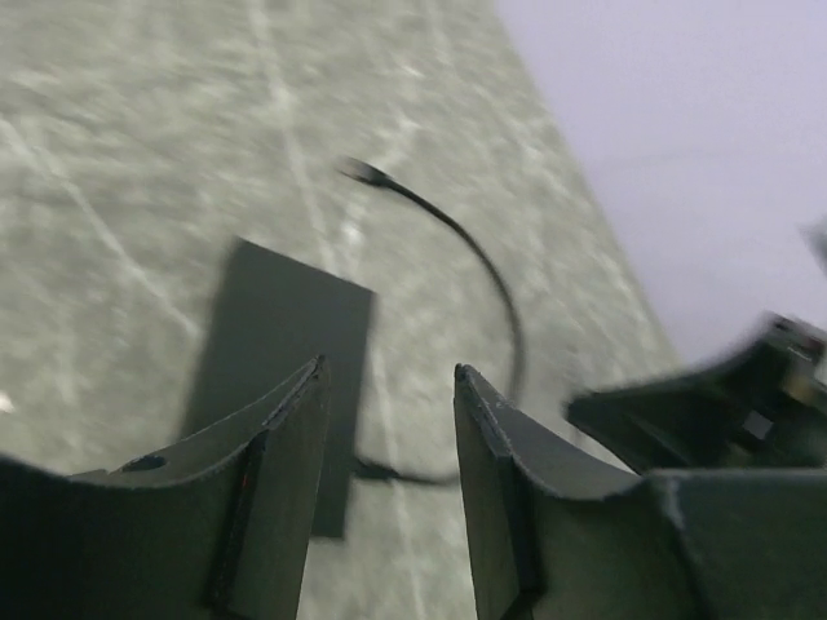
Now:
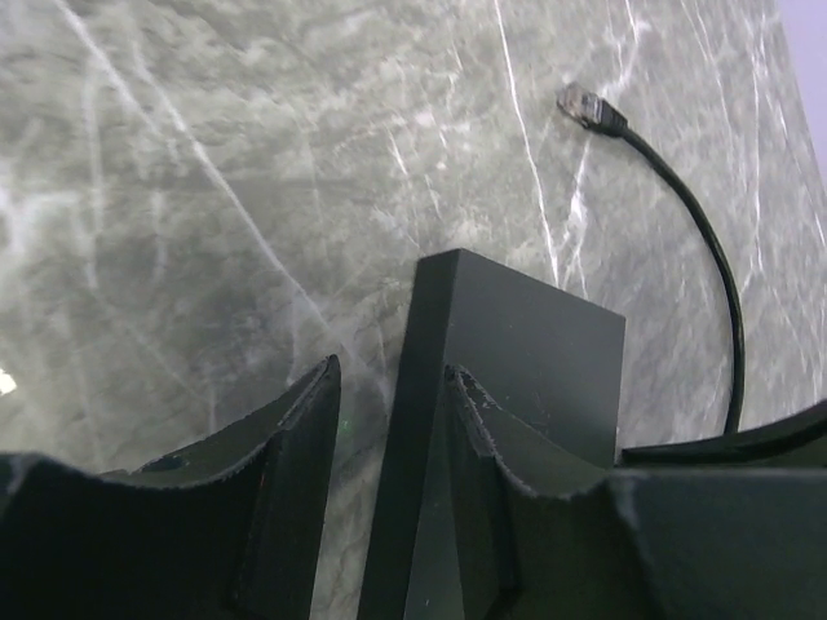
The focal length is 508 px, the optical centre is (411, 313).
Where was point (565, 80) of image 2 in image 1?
[339, 155]
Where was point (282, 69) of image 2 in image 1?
[126, 147]
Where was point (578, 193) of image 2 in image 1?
[353, 223]
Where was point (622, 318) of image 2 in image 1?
[372, 292]
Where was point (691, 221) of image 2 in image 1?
[465, 246]
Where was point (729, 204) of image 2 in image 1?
[504, 238]
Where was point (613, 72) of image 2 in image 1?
[383, 151]
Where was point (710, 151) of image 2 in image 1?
[482, 203]
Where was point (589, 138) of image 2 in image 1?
[363, 190]
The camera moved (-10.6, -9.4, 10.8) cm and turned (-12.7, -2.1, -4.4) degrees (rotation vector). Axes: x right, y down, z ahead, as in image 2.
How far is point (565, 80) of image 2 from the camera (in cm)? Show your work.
In image 1: (339, 155)
Lens distortion: small
Corrected for the turn = (339, 155) rotated by (12.7, 2.1, 4.4) degrees = (370, 16)
Shift in x = 370 - 565 = -195 px
Pixels from centre = 370 - 411 = -41 px
Depth = (focal length * move right - pixels from centre * move ahead) / shift = (508 * (-10.6) - (-41) * 10.8) / (-195) = (-5384.8 - (-442.8)) / (-195) = -4942 / (-195) = 25.3 cm
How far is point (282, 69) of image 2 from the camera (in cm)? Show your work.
In image 1: (126, 147)
Lens distortion: small
Corrected for the turn = (126, 147) rotated by (12.7, 2.1, 4.4) degrees = (140, -8)
Shift in x = 140 - 282 = -142 px
Pixels from centre = 140 - 411 = -271 px
Depth = (focal length * move right - pixels from centre * move ahead) / shift = (508 * (-10.6) - (-271) * 10.8) / (-142) = (-5384.8 - (-2926.8)) / (-142) = -2458 / (-142) = 17.3 cm
